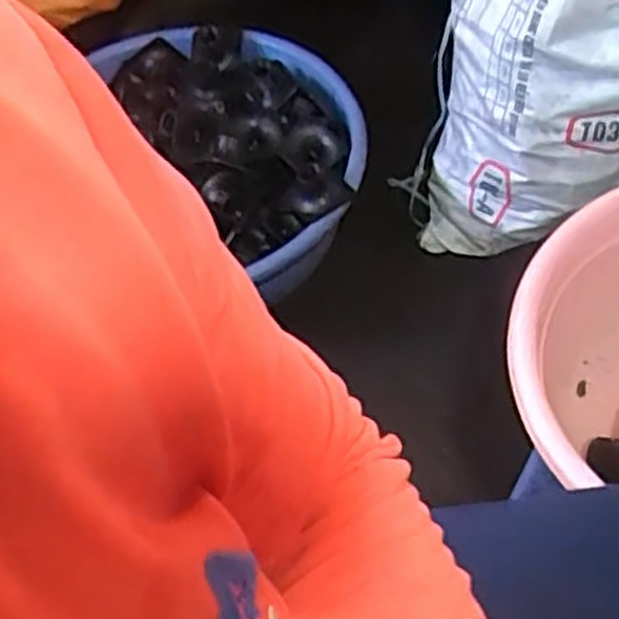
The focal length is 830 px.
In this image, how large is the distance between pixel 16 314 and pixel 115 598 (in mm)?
62

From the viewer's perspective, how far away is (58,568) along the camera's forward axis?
16.7 centimetres

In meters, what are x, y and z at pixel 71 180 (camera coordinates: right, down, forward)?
(-0.051, -0.027, 0.191)

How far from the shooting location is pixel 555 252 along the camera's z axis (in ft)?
2.619

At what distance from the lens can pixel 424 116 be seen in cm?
153.6

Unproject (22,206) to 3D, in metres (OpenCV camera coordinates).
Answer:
(-0.059, -0.020, 0.181)

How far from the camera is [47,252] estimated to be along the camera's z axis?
18.3 centimetres

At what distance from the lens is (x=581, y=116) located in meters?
1.274

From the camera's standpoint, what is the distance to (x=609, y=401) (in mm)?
789

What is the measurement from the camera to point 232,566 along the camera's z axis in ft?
0.668

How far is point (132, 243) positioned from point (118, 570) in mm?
73

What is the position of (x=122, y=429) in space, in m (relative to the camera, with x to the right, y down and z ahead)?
(-0.042, 0.028, 0.192)

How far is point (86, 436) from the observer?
18.2cm

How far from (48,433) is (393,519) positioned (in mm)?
182

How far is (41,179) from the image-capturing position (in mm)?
186
